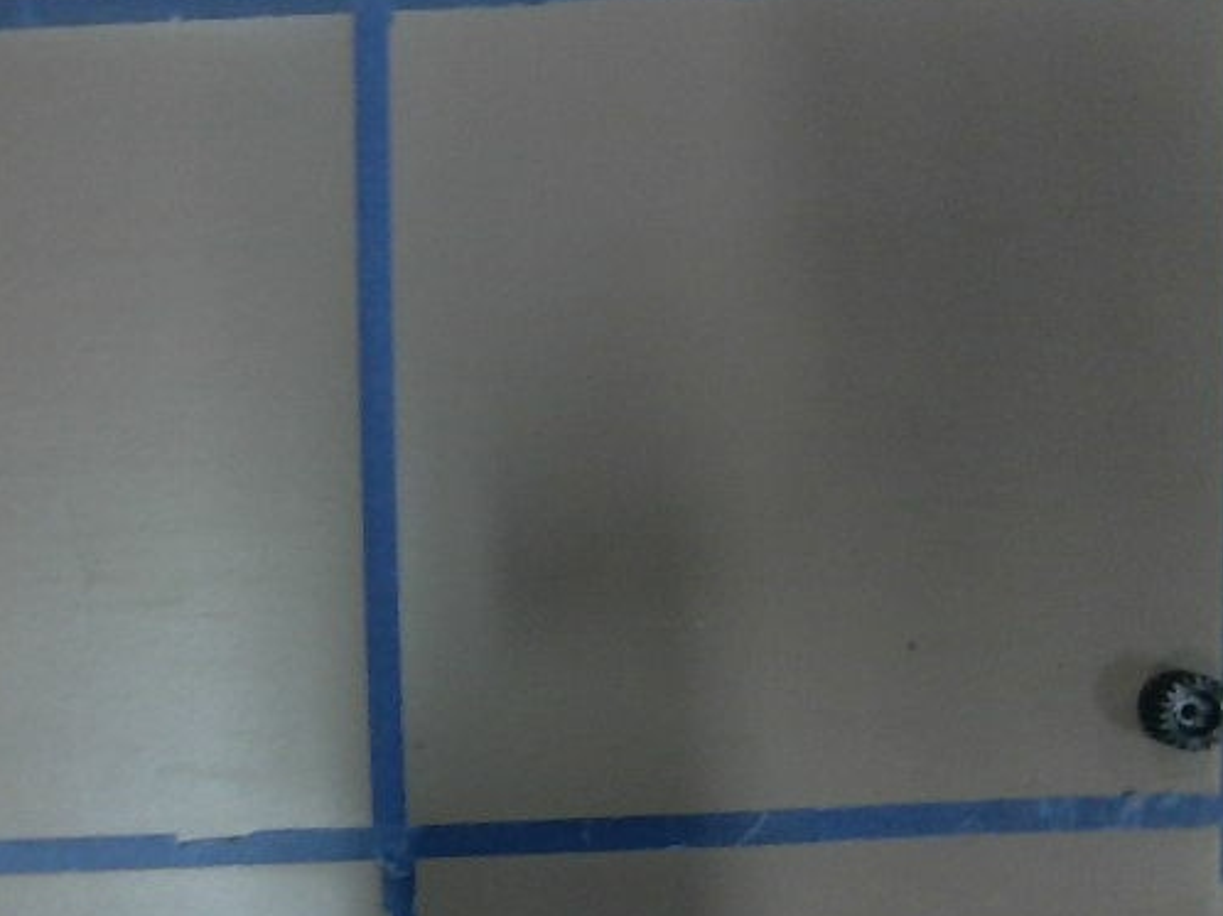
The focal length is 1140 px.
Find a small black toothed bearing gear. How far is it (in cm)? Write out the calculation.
Position in the image: (1182, 706)
Edges: (1170, 745), (1195, 673)
Apparent size = sqrt((1195 - 1170)^2 + (745 - 673)^2) = 76 px
True size ≈ 2.1 cm
Depth = focal length * true size / apparent size = 1140 * 2.1 / 76 = 31.5 cm
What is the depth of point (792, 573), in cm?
31.3
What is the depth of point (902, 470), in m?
0.312
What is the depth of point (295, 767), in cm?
31.6
